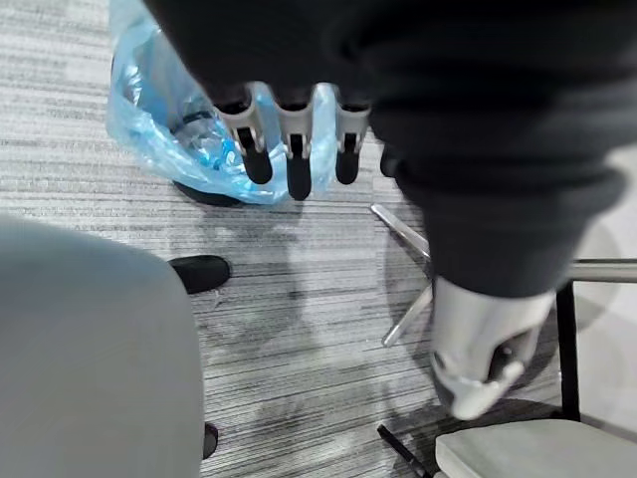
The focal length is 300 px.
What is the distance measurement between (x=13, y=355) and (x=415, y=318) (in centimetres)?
72.0

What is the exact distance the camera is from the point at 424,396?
0.73 meters

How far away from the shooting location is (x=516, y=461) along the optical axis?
499mm

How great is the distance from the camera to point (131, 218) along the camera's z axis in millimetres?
508

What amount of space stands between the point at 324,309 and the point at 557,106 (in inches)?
24.58

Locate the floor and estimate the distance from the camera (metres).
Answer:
(298, 290), 0.625 metres

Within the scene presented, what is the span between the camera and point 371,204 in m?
0.70

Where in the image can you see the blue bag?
[169, 128]

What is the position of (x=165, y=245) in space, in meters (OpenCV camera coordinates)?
(-0.285, -0.001, 0.526)

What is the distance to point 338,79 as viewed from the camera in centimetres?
6.5

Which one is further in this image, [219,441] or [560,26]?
[219,441]

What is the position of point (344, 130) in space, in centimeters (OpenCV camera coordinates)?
(0.8, -5.8, 15.2)

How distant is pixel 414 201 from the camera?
6.3 cm

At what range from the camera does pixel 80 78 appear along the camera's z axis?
0.49 meters

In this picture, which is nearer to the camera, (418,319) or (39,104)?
(39,104)

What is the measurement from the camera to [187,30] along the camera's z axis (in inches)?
2.40

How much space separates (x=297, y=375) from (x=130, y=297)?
1.663ft

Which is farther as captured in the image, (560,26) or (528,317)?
(528,317)

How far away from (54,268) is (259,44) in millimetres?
149
